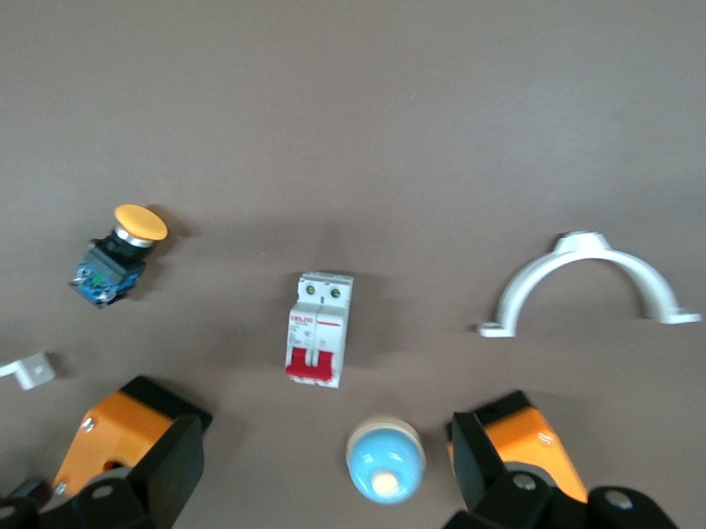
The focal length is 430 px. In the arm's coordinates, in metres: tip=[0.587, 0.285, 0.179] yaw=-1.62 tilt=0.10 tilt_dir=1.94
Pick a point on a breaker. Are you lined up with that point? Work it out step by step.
Breaker: pixel (321, 327)
Where the gripper would land: (361, 304)
Offset right in the picture ≈ -0.022 m
Offset up in the picture ≈ 0.001 m
Picture right, in the arm's axes = (cos(yaw), sin(yaw)) = (cos(-1.62), sin(-1.62)) = (-0.049, -0.999)
Picture up, in the arm's axes = (-sin(yaw), cos(yaw)) = (0.999, -0.049)
Move = offset right * picture right + offset up * picture up = -0.022 * (-0.049, -0.999) + 0.001 * (0.999, -0.049) = (0.002, 0.022) m
Target = tip + move = (0.587, 0.285) + (0.002, 0.022) = (0.589, 0.307) m
Length of the move = sqrt(0.002^2 + 0.022^2) = 0.022 m
Lined up (within 0.02 m)? 0.022 >= 0.02, so no
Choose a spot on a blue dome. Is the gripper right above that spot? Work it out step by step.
Blue dome: pixel (386, 457)
Where the gripper would land: (361, 304)
Offset right in the picture ≈ 0.020 m
Offset up in the picture ≈ -0.111 m
Picture right, in the arm's axes = (cos(yaw), sin(yaw)) = (cos(-1.62), sin(-1.62)) = (-0.049, -0.999)
Picture up, in the arm's axes = (-sin(yaw), cos(yaw)) = (0.999, -0.049)
Move = offset right * picture right + offset up * picture up = 0.020 * (-0.049, -0.999) + (-0.111) * (0.999, -0.049) = (-0.112, -0.015) m
Target = tip + move = (0.587, 0.285) + (-0.112, -0.015) = (0.475, 0.270) m
Length of the move = sqrt((-0.112)^2 + (-0.015)^2) = 0.113 m
Lined up (within 0.02 m)? 0.113 >= 0.02, so no
